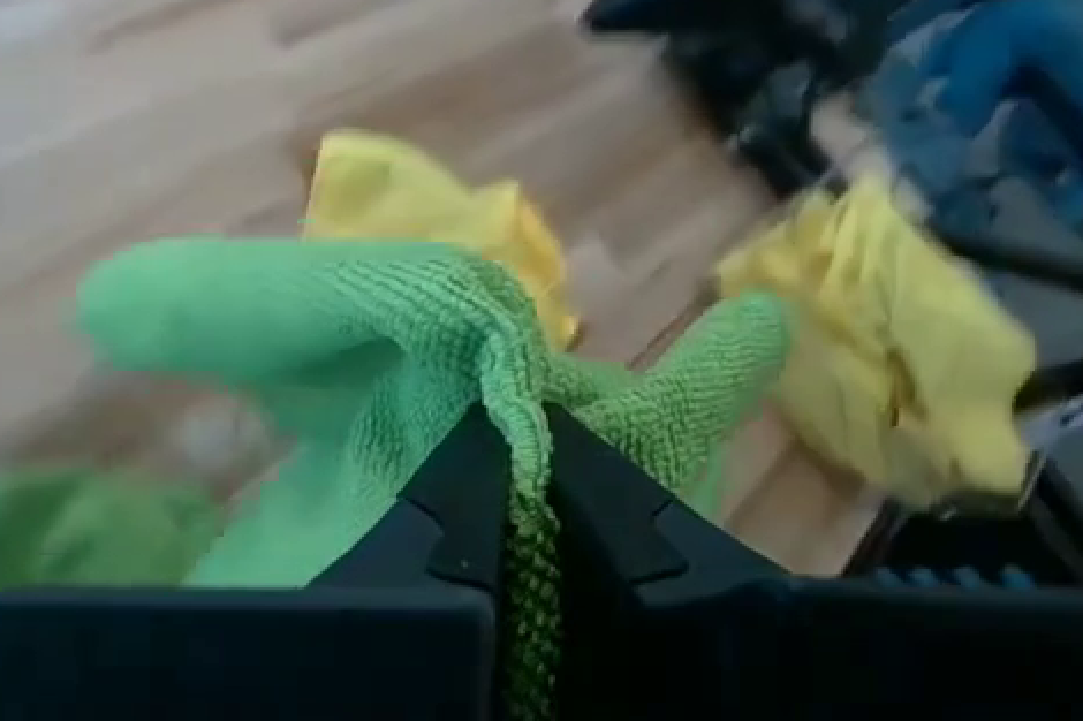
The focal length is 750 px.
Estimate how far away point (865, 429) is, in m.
0.536
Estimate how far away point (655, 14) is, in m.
0.364
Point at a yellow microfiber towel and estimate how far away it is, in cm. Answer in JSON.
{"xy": [909, 372], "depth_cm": 51.6}
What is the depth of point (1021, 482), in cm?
51.4
